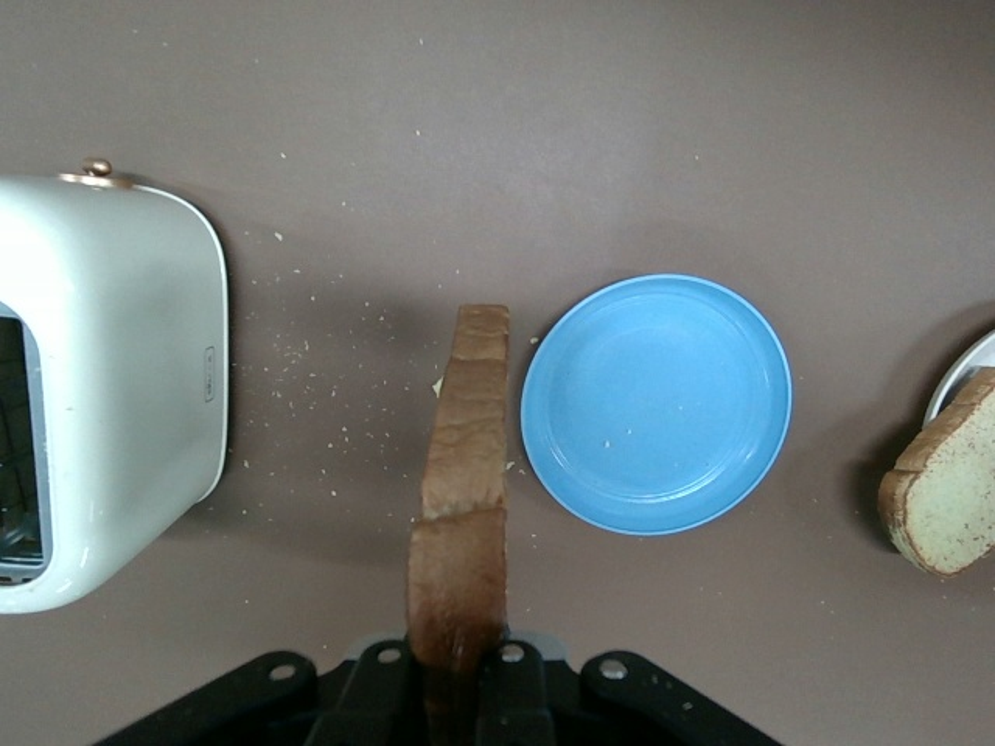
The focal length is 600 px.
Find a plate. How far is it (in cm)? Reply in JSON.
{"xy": [658, 389], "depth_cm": 44.9}
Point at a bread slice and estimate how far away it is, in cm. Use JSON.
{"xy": [938, 493], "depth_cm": 42.9}
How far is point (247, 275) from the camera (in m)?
0.427
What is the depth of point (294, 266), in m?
0.427
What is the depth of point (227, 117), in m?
0.401
